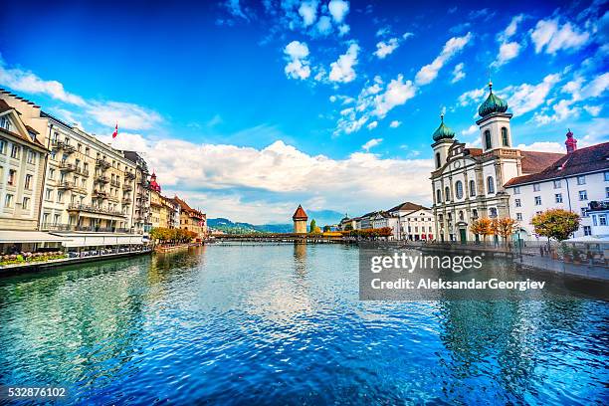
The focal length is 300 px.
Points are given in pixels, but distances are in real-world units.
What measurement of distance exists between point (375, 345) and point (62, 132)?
5121 centimetres

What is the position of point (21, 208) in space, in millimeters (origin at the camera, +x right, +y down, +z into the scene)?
(-33411, 646, 35656)

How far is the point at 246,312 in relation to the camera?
18.0 metres

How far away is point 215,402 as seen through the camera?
334 inches

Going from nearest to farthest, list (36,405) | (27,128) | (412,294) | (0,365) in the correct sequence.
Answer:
(36,405), (0,365), (412,294), (27,128)

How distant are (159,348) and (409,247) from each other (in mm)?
72522

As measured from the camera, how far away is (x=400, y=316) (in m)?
17.0

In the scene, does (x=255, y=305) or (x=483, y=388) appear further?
(x=255, y=305)

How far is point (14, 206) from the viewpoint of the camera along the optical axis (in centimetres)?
3456

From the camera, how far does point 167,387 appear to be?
365 inches

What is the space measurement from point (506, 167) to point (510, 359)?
6347 cm

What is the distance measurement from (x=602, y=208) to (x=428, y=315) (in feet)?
104

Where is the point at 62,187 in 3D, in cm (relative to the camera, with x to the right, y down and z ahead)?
(-3416, -217, 4259)

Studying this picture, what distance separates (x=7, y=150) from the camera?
33156 millimetres

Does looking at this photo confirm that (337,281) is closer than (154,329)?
No

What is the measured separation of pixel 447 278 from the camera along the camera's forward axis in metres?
31.1

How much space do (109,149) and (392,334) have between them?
59.9 metres

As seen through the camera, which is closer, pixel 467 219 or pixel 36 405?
pixel 36 405

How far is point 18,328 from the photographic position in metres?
14.3

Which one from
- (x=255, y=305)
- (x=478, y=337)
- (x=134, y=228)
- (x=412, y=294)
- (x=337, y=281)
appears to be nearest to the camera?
(x=478, y=337)

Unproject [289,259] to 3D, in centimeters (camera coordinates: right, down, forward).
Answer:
(-296, 1079, 5797)

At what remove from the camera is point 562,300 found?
1955 cm

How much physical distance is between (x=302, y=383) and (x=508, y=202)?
65.3 metres
